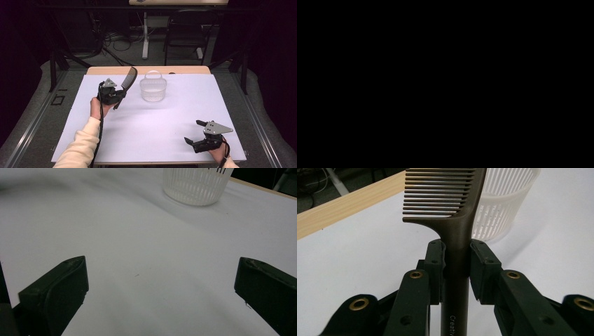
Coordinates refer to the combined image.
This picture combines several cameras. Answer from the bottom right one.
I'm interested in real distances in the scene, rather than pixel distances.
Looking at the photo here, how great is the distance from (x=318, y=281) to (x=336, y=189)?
1496 millimetres

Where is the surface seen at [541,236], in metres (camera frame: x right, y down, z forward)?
(0.161, -0.026, 0.254)

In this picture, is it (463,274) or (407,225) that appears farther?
(407,225)

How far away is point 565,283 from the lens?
8.21 inches

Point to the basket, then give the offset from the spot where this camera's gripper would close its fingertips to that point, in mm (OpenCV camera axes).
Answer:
(503, 199), offset (54, -60, 57)

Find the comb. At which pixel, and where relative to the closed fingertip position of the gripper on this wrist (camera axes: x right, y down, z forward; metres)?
(456, 234), offset (-0.003, -0.013, -0.014)

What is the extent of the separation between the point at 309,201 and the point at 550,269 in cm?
170.7

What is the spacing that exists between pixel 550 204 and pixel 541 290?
19.1 centimetres

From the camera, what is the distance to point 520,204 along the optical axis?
0.679 ft

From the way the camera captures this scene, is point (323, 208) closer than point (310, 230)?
No

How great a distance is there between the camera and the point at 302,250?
0.23 metres

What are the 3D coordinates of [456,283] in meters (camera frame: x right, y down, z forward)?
(0.007, 0.020, 0.101)

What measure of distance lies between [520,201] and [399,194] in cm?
23.2

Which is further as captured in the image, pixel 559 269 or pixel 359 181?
pixel 359 181

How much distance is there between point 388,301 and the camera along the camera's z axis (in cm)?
7.0

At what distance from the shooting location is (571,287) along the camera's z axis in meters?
0.21

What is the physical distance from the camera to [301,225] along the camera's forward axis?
289 mm

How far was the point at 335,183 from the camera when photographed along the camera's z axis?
130.5cm

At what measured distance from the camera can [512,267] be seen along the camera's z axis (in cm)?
22.1
